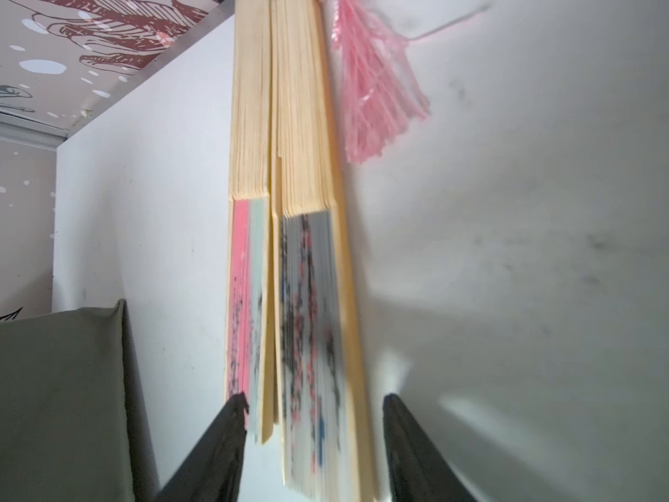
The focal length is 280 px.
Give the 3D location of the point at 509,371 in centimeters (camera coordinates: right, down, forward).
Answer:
(4.8, 3.1, 8.3)

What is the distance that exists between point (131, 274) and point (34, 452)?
0.13 metres

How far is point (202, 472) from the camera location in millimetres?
62

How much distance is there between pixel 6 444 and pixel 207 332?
0.531 ft

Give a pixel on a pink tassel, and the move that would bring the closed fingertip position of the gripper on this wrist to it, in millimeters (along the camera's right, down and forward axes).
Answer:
(379, 87), offset (23, -106, 9)

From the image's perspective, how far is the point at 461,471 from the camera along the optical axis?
0.09m

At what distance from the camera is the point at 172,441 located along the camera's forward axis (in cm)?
19.9

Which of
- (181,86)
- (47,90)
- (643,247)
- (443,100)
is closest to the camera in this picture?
(643,247)

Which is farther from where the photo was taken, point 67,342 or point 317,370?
point 67,342

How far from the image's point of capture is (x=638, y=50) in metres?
0.07

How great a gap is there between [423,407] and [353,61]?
0.12m

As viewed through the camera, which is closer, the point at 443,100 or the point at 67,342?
the point at 443,100

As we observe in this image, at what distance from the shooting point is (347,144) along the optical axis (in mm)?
109

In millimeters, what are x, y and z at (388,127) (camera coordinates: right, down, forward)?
(19, -41, 103)

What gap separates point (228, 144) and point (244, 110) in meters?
0.03

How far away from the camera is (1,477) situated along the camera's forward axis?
0.561 feet

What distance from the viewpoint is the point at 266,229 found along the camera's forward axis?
0.13m

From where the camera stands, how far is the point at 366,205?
0.359ft
